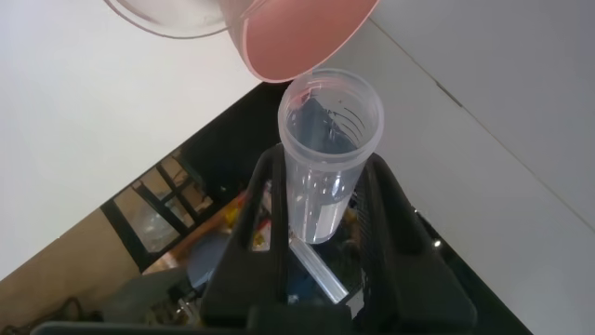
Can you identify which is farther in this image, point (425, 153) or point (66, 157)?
point (425, 153)

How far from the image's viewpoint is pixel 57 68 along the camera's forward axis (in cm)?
19.4

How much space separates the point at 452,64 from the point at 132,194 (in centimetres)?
90.9

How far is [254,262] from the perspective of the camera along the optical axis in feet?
0.260

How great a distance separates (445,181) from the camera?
50.7cm

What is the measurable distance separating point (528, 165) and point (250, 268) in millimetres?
392

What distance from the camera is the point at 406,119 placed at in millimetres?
493

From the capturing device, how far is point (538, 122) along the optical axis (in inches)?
11.86

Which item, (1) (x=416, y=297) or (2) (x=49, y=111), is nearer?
(1) (x=416, y=297)

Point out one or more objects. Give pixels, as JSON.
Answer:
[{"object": "small clear tube", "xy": [327, 159]}]

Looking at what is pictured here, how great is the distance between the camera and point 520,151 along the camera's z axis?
0.345 meters

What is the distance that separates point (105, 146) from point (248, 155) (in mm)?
666

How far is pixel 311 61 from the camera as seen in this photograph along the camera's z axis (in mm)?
273

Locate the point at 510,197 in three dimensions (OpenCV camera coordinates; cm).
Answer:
(29.2, 3.7, 40.5)

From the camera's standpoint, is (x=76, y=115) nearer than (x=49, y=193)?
Yes

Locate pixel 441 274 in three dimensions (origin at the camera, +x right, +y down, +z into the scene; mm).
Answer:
(36, 25, 73)

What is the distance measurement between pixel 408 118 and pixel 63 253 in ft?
5.324

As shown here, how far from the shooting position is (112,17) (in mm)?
192
